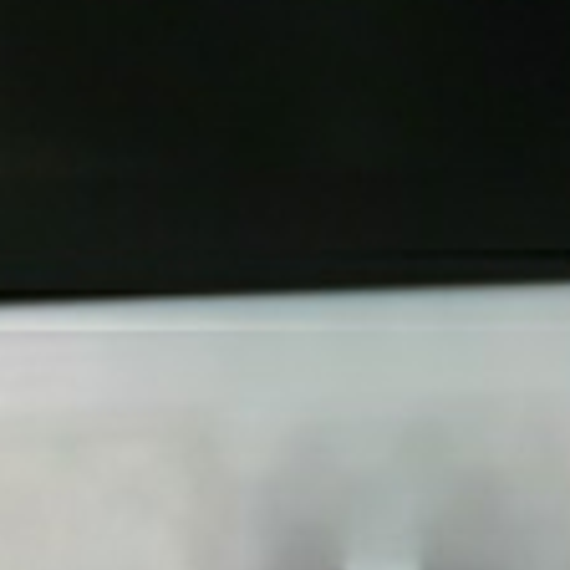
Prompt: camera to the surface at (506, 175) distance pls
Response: Around 8.7 cm

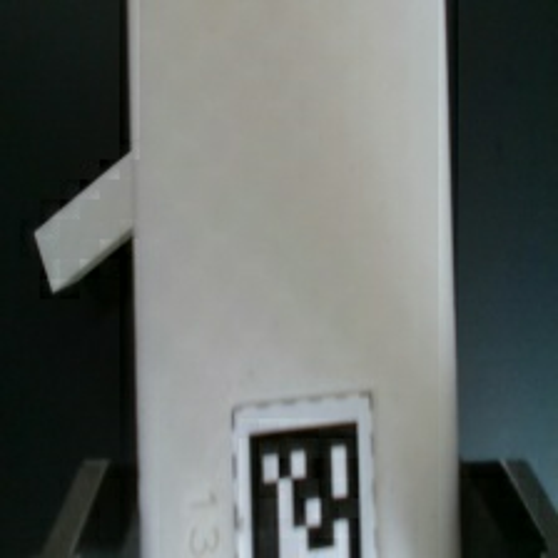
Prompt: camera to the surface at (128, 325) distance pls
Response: Around 24.4 cm

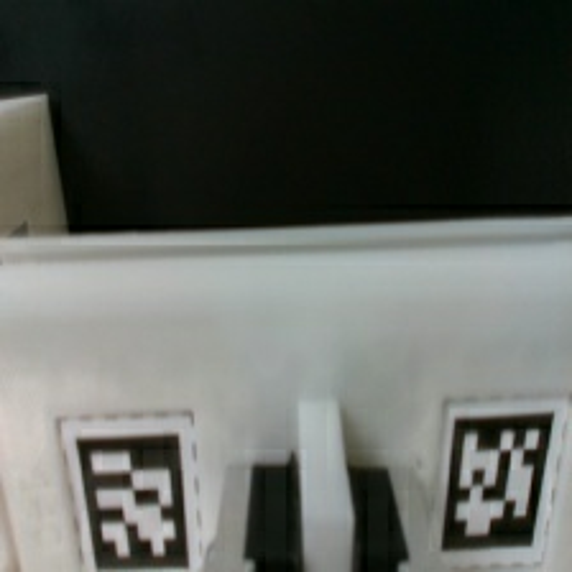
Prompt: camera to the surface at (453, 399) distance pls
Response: Around 7.3 cm

